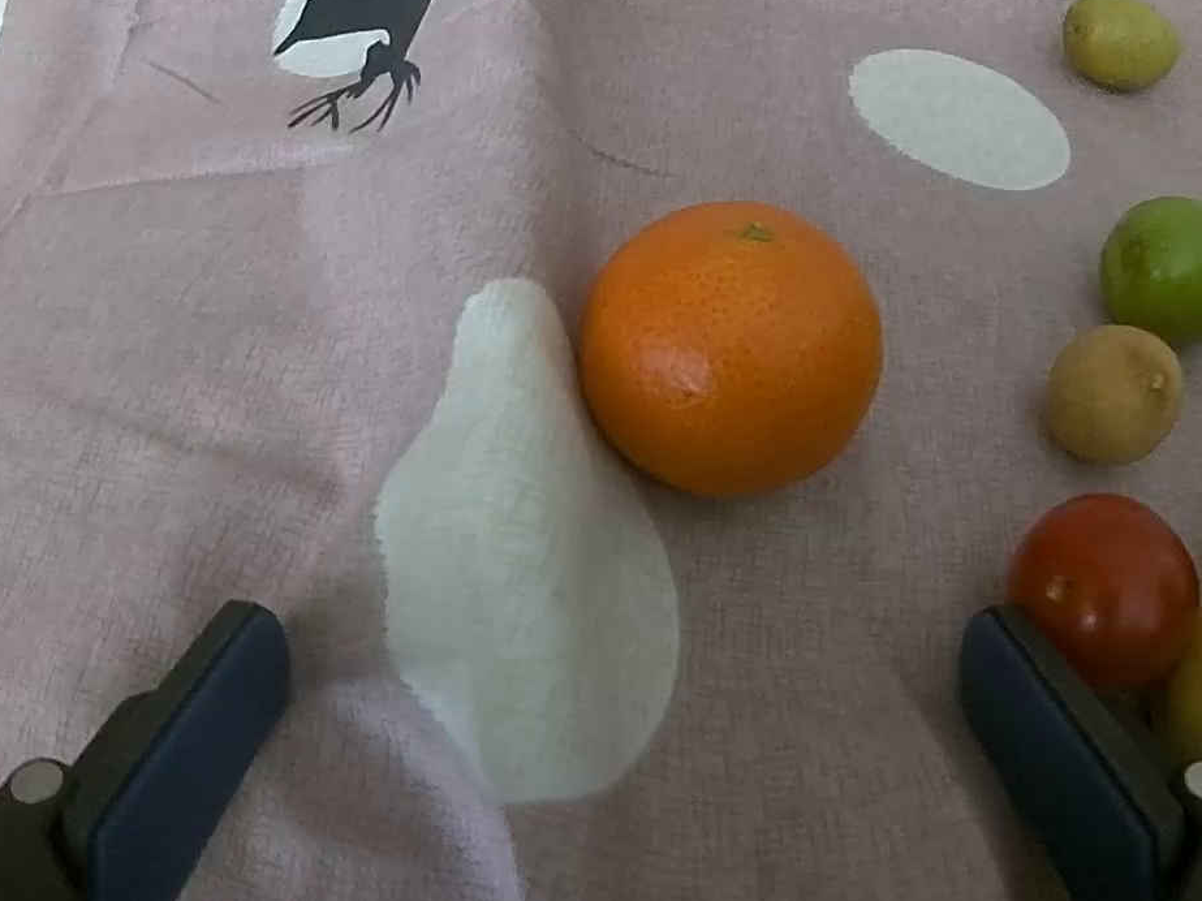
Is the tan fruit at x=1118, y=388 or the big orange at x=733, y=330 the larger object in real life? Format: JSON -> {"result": "big orange"}
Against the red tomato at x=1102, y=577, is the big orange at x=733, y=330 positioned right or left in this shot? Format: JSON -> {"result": "left"}
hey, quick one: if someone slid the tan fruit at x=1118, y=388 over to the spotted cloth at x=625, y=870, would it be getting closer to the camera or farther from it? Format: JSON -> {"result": "closer"}
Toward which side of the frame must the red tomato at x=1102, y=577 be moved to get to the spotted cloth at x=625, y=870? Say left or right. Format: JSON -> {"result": "left"}
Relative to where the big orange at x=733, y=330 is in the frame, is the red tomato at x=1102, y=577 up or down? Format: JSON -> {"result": "down"}
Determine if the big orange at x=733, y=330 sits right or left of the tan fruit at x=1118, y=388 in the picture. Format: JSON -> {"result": "left"}
